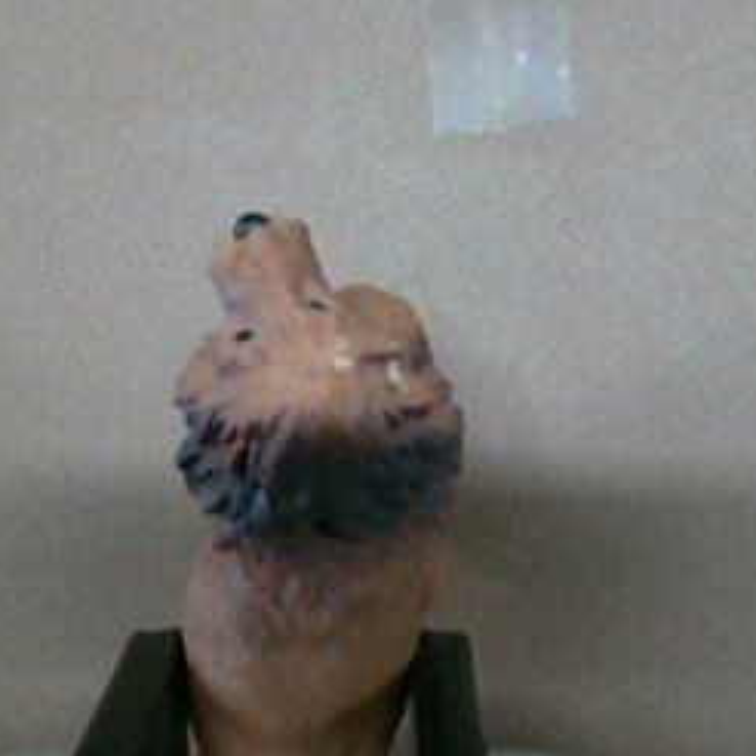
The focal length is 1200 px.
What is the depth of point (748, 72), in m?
0.195
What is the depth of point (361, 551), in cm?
13.0
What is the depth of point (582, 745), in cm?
19.0
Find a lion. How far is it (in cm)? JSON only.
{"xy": [321, 450], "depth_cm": 12.3}
